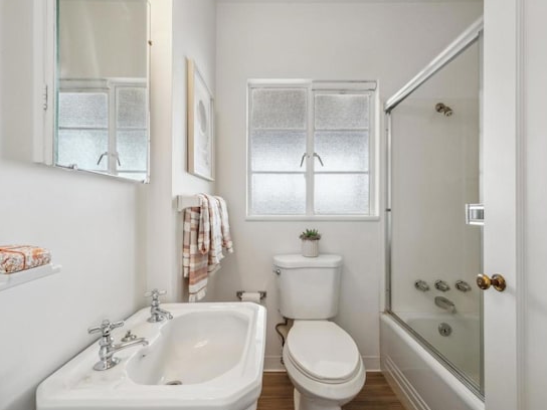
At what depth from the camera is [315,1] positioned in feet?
5.89

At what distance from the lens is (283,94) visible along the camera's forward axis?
1.90m

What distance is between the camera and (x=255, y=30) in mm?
1809

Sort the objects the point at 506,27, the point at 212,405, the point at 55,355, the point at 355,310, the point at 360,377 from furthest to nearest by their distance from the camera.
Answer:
the point at 355,310, the point at 360,377, the point at 506,27, the point at 55,355, the point at 212,405

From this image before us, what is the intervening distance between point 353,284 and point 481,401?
34.3 inches

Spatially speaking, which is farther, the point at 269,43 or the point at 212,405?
the point at 269,43

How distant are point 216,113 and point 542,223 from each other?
169cm

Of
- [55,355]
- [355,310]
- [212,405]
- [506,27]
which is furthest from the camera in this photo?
[355,310]

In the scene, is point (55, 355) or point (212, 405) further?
point (55, 355)

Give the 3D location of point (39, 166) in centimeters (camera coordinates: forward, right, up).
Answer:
(57, -50, 8)

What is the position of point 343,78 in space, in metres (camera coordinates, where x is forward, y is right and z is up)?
(1.84, 0.48, 0.86)

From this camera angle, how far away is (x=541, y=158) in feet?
2.21

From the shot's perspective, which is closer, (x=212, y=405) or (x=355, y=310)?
(x=212, y=405)

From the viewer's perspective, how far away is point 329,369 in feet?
3.74

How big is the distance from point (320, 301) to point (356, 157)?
1010 millimetres

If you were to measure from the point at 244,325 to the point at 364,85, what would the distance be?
171 centimetres

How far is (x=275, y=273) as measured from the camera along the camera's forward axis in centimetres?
175

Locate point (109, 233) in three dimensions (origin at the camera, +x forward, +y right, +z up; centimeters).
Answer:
(83, -51, -9)

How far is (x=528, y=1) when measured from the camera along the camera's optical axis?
2.30ft

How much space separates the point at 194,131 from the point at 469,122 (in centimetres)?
133

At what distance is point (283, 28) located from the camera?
1814 mm

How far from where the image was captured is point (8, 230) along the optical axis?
509mm

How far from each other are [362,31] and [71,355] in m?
2.23
